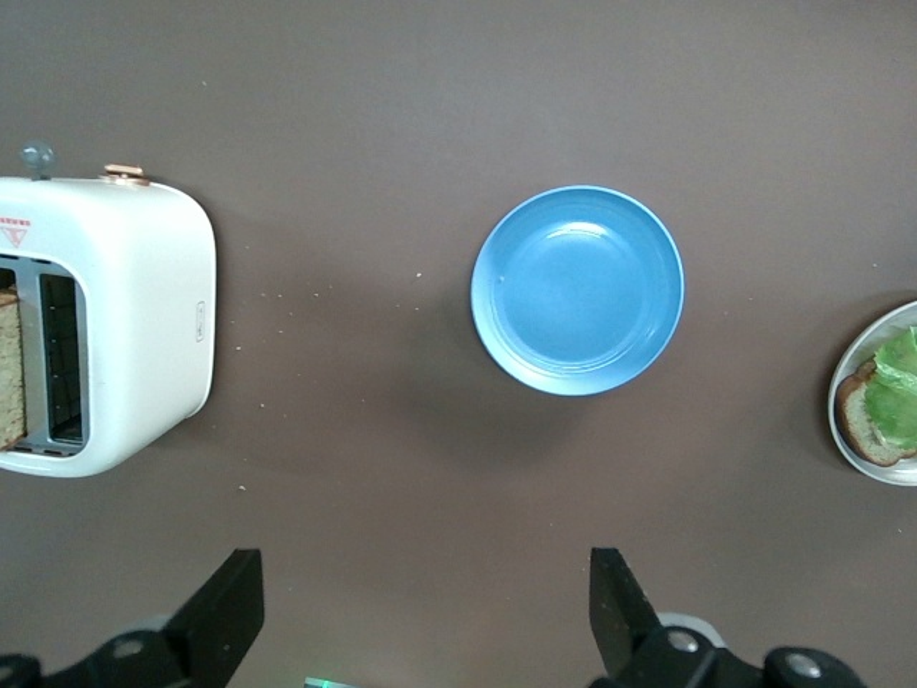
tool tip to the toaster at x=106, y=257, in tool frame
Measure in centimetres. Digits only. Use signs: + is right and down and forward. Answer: -23.8, -10.7, 22.8
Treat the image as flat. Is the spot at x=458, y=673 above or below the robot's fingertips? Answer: Below
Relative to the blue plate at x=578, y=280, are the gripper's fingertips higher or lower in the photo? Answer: Lower
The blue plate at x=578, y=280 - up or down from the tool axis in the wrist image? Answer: up
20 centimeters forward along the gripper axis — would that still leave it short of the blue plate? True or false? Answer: True
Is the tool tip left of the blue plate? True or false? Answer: True
